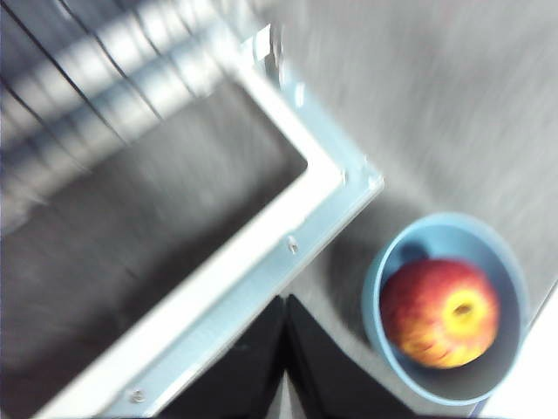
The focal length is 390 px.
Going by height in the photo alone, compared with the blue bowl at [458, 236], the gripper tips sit lower.
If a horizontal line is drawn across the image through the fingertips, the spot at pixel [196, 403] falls below it.
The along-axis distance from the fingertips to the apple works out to 11.2 cm.
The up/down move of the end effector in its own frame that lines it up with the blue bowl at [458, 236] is 4.8 cm down.
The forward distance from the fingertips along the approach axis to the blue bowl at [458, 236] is 15.9 cm.
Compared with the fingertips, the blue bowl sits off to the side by 12.4 cm to the right.
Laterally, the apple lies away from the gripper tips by 9.7 cm to the right.
